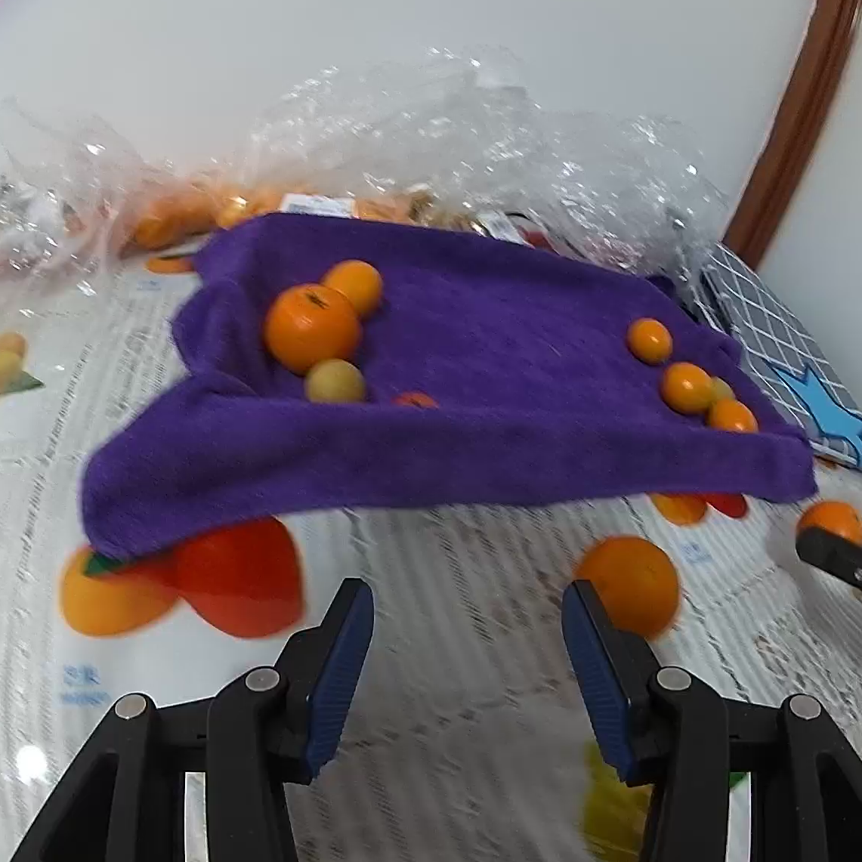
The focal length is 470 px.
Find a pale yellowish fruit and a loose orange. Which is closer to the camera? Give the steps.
Pale yellowish fruit: at (334, 384), depth ≈ 17.4 cm
Loose orange: at (626, 586), depth ≈ 14.0 cm
Compare the depths: 14.0 < 17.4
Closer: loose orange
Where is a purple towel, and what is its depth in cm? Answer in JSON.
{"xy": [475, 416], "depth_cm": 15.9}
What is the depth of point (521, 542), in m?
0.176
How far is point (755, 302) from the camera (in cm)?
44.0
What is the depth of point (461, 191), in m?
0.356
